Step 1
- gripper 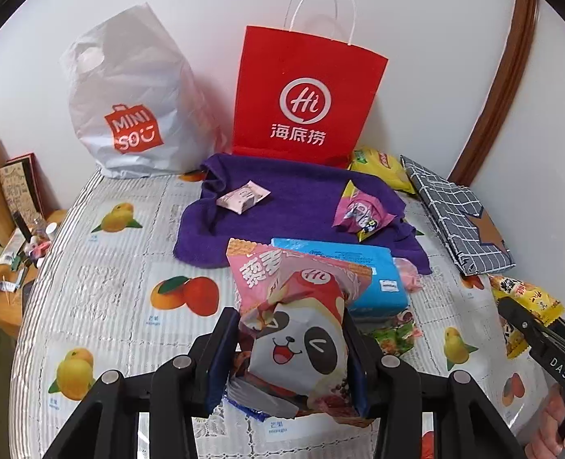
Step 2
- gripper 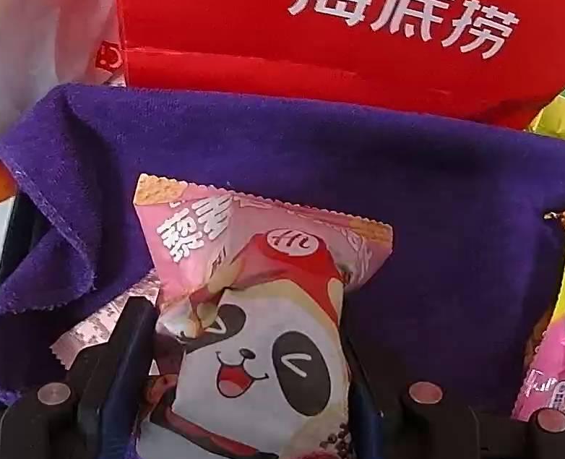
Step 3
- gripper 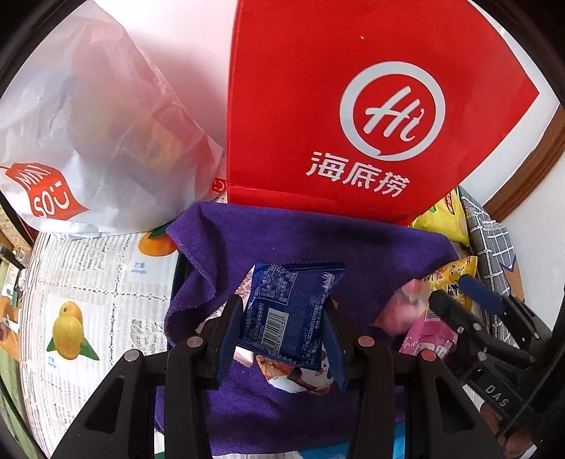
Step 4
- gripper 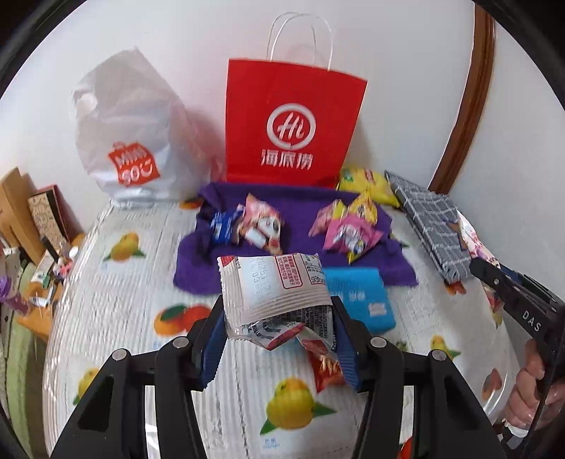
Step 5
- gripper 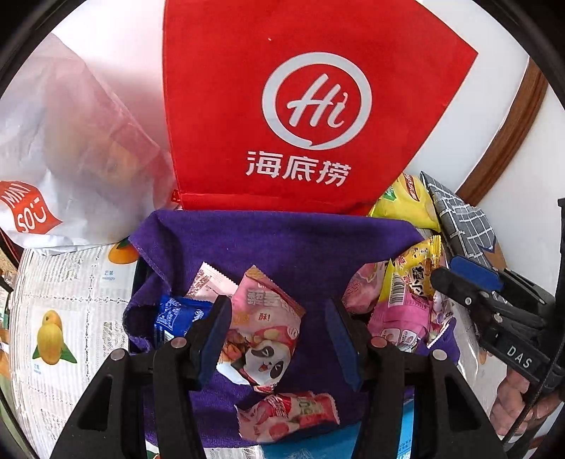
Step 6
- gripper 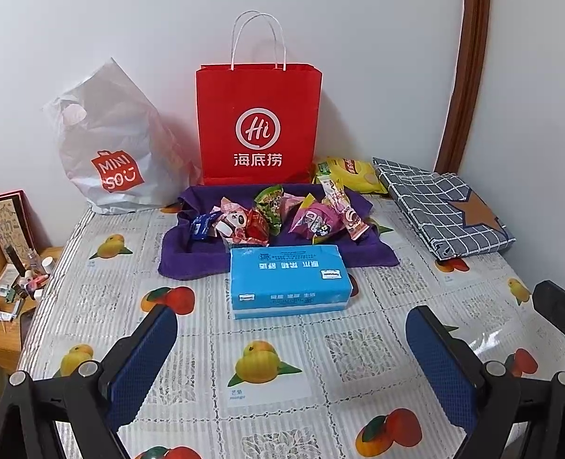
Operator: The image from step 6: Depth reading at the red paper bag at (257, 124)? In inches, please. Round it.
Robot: ~20 inches.
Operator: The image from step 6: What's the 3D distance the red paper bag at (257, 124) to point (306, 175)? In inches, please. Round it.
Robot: ~6 inches.
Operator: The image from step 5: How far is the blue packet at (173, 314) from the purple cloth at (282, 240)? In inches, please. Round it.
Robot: ~5 inches.
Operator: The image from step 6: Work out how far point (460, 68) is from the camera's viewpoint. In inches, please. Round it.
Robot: ~24 inches.
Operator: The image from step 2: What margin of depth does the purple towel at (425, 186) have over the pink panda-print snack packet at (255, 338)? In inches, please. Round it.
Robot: ~5 inches.
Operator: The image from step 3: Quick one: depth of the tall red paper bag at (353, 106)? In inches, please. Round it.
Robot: ~4 inches.
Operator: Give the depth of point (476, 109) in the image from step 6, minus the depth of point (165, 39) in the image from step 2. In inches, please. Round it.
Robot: 18 inches.
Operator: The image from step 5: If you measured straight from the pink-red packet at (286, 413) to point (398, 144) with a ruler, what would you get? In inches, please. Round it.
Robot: ~9 inches.
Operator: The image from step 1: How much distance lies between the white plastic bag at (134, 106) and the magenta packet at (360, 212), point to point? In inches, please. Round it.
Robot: ~15 inches.
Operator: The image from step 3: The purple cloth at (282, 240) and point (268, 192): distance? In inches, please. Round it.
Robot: ~2 inches.
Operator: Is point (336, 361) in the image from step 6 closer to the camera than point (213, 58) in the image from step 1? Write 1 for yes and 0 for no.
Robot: 1
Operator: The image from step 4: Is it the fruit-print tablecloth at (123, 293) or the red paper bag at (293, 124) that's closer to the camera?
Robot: The fruit-print tablecloth.
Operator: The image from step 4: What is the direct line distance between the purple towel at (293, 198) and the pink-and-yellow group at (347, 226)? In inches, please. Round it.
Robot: ~6 inches.
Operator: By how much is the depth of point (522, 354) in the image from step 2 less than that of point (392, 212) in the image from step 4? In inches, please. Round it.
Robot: 11 inches.
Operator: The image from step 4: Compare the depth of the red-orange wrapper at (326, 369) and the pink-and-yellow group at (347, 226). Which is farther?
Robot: The pink-and-yellow group.
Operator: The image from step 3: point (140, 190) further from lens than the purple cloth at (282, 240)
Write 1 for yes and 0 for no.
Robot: 0
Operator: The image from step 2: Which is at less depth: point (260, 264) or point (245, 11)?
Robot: Point (260, 264).
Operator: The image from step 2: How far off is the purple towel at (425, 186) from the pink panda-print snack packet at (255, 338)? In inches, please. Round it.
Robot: ~6 inches.
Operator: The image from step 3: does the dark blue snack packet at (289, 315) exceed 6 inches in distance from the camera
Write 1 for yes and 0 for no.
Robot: 0
